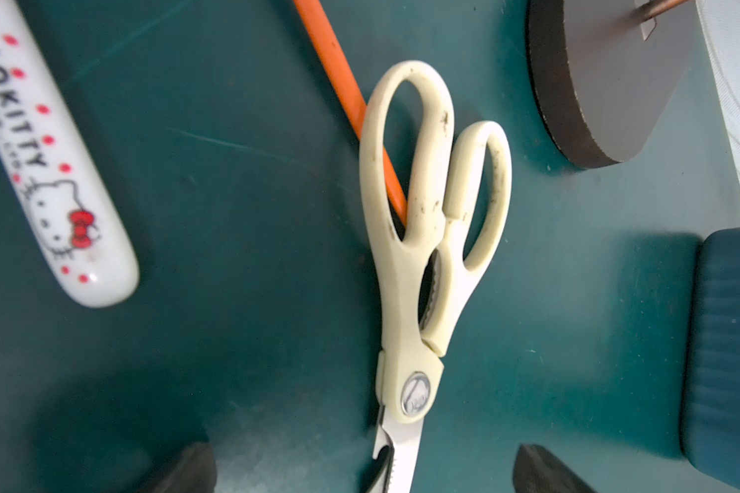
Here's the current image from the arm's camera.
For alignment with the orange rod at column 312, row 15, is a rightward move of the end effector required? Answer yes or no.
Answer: no
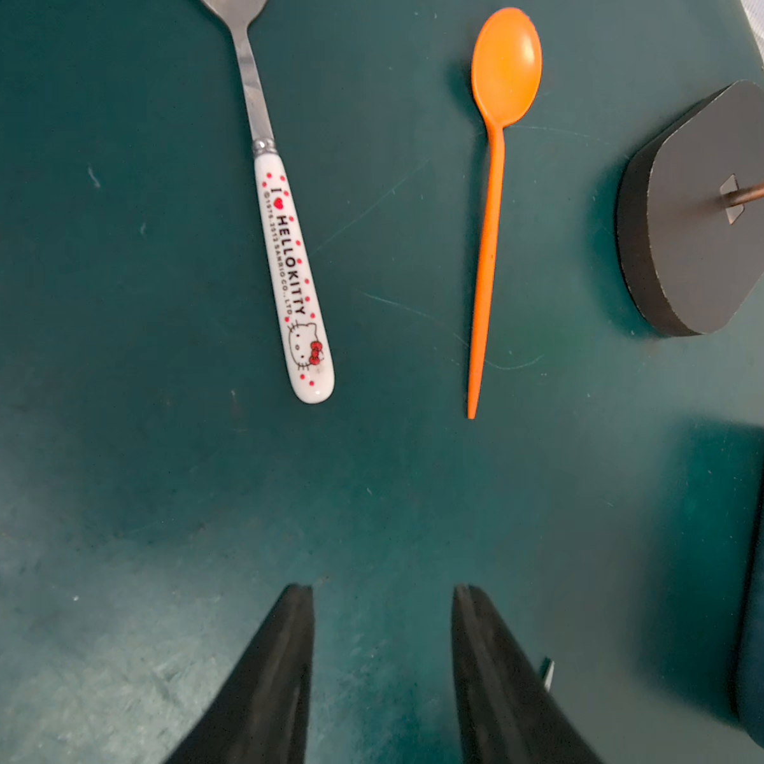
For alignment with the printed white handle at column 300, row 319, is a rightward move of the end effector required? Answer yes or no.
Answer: no
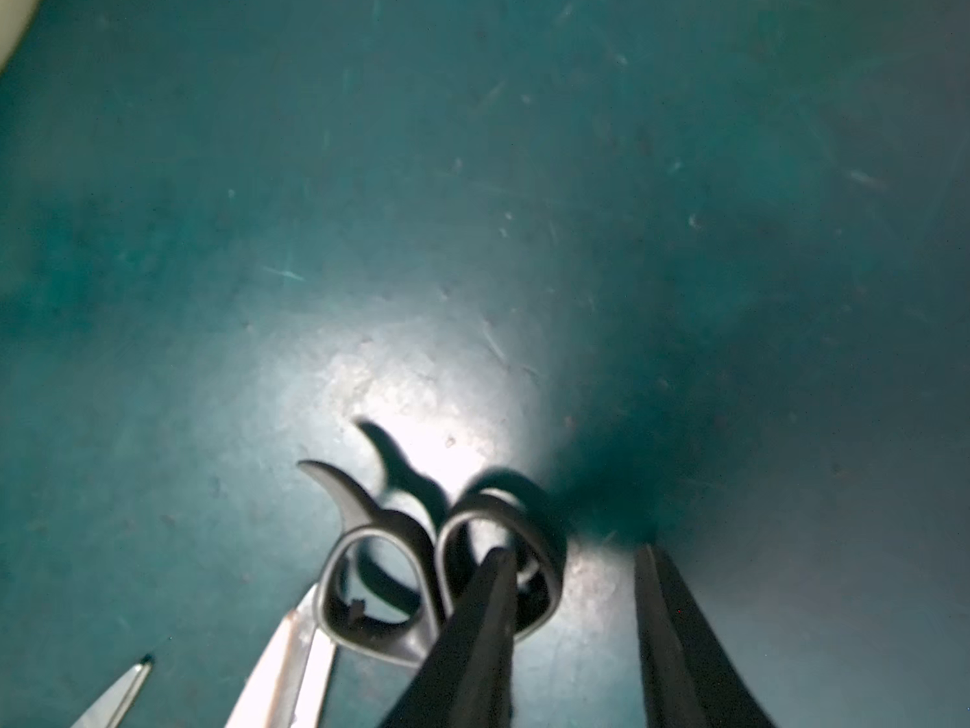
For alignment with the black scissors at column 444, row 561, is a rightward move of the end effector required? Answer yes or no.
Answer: no
